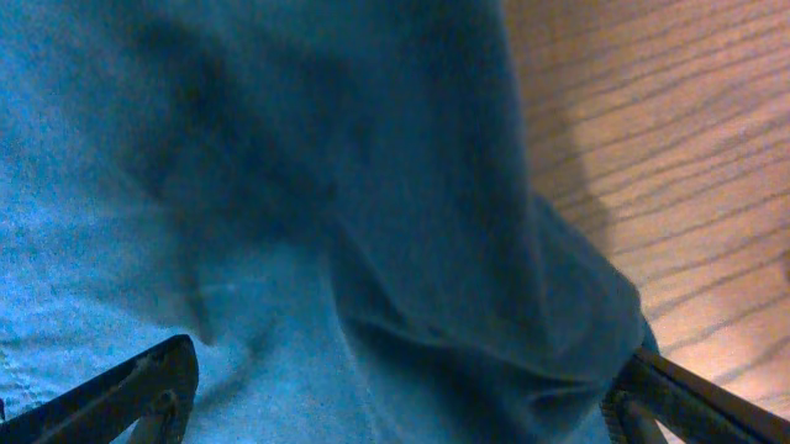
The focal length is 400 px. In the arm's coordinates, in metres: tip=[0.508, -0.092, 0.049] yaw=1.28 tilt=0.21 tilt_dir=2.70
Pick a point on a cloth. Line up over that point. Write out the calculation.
Cloth: at (269, 201)
Spot straight below the gripper: (387, 281)
Offset right in the image ≈ -0.040 m
Offset up in the image ≈ 0.031 m
Image right, in the arm's axes = (cos(yaw), sin(yaw)) = (cos(1.28), sin(1.28)) = (0.287, 0.958)
Image up, in the arm's axes = (-sin(yaw), cos(yaw)) = (-0.958, 0.287)
Move = offset right × image right + offset up × image up = -0.040 × (0.287, 0.958) + 0.031 × (-0.958, 0.287) = (-0.041, -0.029) m
Goal = tip + move = (0.508, -0.092) + (-0.041, -0.029) = (0.467, -0.121) m
Length of the move = √((-0.041)² + (-0.029)²) = 0.050 m
Lined up before moving (within 0.02 m)? 0.050 ≥ 0.02, so no
